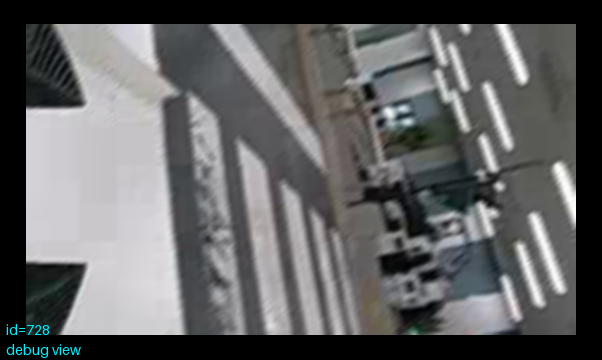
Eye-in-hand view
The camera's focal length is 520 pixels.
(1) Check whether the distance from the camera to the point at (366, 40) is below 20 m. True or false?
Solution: true
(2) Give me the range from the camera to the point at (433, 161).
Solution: The point at (433, 161) has a depth from the camera of 14.85 m.
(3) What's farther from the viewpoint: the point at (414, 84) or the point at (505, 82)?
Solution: Seen from the camera, of the point at (414, 84) and the point at (505, 82) the further one is the point at (414, 84).
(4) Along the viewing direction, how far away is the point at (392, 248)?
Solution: The point at (392, 248) sits 9.28 m from the camera.
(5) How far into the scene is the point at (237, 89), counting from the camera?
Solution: Along the camera's viewing axis, the point at (237, 89) is 3.97 m out.
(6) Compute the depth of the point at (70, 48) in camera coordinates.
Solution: The z-distance from the camera to the point at (70, 48) is 0.61 m.
